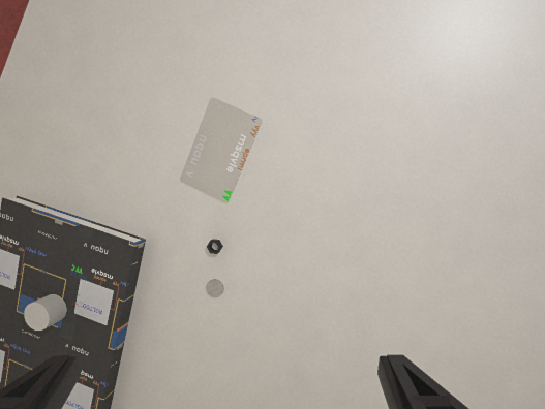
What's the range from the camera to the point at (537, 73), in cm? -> 30 cm
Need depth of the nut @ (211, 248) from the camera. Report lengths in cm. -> 38 cm
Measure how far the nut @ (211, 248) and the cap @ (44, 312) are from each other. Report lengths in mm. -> 175 mm
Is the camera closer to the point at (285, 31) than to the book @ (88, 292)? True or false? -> True
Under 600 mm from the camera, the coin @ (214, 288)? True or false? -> True
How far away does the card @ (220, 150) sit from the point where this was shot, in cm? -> 37 cm
